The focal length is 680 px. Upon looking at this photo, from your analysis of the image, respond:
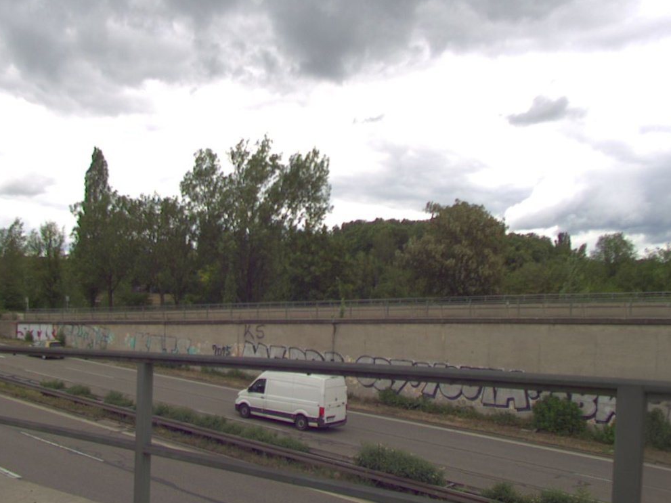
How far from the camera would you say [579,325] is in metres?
33.1

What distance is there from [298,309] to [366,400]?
24.7 metres

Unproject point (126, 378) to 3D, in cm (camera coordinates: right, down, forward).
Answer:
(-1451, 851, 4529)

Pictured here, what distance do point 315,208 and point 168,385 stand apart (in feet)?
104

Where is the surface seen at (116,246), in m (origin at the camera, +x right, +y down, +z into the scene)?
(-20.84, -0.54, 62.46)

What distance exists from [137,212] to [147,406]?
36942mm

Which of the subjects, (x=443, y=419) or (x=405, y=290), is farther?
(x=405, y=290)

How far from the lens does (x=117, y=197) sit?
7099 centimetres

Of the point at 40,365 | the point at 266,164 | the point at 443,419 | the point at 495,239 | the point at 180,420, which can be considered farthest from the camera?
the point at 266,164

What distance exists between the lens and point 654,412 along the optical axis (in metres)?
31.0

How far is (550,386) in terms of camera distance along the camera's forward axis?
3357 centimetres

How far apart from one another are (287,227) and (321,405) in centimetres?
3849

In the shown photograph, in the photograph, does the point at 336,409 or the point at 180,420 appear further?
the point at 336,409

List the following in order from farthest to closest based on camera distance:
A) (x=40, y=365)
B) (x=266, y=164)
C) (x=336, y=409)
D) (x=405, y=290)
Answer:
(x=266, y=164), (x=405, y=290), (x=40, y=365), (x=336, y=409)

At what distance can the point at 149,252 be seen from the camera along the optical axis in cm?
6258

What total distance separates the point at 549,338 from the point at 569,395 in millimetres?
2714

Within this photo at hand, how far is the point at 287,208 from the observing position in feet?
234

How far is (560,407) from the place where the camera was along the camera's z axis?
32.6 metres

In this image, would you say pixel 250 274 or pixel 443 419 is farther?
pixel 250 274

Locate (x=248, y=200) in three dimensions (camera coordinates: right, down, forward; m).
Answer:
(-8.03, -4.56, 61.85)

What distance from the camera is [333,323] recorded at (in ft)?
134

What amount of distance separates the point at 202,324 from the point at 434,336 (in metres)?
18.2

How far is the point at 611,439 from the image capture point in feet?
103
